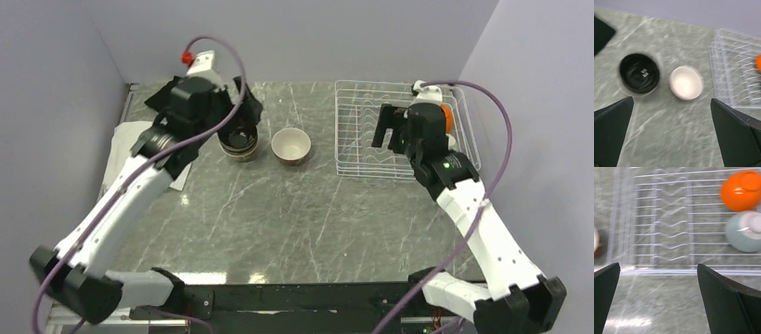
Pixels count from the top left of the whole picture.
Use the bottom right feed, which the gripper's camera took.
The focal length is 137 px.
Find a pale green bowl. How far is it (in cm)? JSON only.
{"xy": [750, 231], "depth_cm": 31.7}
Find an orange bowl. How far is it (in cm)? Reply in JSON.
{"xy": [743, 190], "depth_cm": 34.0}
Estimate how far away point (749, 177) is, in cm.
33.9
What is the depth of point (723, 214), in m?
0.407
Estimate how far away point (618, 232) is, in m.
0.435
